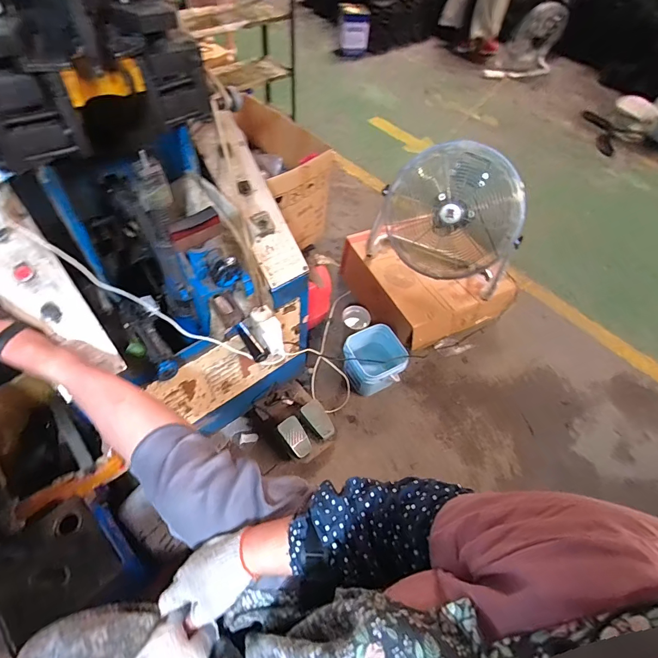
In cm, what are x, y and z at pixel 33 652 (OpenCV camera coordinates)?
(-36.7, 40.2, 47.0)

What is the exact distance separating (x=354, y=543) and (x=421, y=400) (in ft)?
4.014

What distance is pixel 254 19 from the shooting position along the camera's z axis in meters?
1.672

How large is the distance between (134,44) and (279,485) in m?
0.770

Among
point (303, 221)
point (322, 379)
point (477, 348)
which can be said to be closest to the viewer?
point (303, 221)

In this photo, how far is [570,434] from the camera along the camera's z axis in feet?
5.296

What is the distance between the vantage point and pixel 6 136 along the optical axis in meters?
0.579

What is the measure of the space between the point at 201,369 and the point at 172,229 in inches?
21.77

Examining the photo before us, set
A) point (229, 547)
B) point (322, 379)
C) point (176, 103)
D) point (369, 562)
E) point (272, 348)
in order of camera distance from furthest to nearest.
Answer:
point (322, 379), point (272, 348), point (176, 103), point (229, 547), point (369, 562)

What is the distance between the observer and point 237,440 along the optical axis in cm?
141.5

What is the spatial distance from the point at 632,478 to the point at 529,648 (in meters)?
1.777

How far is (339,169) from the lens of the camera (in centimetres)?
263.8

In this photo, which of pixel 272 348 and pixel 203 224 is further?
pixel 272 348

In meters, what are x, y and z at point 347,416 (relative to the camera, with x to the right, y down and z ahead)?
(0.074, 0.354, 1.524)

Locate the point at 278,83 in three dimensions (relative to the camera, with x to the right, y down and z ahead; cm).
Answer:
(-26.9, -129.8, 199.9)

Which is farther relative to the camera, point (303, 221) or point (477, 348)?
point (477, 348)

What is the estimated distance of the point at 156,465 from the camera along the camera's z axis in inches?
22.71

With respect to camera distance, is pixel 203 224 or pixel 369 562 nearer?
pixel 369 562

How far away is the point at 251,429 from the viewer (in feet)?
4.741

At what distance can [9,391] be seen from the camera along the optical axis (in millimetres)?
1087

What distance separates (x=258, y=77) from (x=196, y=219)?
161.2 cm

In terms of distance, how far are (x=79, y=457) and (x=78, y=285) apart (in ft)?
1.535

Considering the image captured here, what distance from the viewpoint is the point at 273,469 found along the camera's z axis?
138.2 cm
